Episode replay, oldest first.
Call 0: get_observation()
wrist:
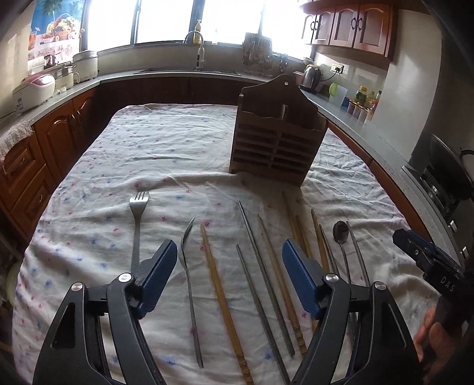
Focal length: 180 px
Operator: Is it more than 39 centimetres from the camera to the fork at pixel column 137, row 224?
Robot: No.
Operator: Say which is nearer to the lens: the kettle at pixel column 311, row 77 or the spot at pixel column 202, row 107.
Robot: The spot at pixel column 202, row 107.
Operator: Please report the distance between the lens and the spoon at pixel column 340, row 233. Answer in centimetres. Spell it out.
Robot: Twenty-four centimetres.
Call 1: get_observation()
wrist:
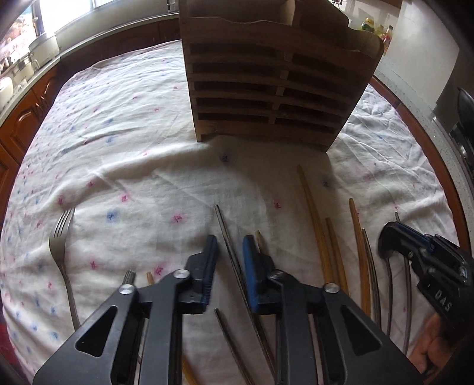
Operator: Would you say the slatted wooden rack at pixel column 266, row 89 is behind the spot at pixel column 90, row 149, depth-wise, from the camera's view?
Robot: No.
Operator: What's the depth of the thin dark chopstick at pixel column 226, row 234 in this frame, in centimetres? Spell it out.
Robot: Thirteen centimetres.
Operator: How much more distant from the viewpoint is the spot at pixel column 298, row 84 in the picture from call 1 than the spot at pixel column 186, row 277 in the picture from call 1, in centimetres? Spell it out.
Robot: Three centimetres.
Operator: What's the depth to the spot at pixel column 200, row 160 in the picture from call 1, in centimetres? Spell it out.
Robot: Sixteen centimetres.
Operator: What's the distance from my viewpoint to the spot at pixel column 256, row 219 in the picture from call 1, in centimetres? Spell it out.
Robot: Fourteen centimetres.
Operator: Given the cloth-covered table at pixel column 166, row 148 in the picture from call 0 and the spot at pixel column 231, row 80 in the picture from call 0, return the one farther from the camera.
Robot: The spot at pixel column 231, row 80 in the picture from call 0.
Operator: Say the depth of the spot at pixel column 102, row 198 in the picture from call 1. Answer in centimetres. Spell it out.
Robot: Fourteen centimetres.
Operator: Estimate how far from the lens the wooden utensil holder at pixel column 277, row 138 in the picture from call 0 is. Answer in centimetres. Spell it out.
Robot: Twenty-seven centimetres.
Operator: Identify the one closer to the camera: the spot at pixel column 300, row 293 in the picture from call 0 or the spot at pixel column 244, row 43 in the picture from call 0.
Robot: The spot at pixel column 300, row 293 in the picture from call 0.
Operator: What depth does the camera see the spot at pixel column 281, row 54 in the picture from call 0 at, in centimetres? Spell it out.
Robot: One hundred twenty-four centimetres.
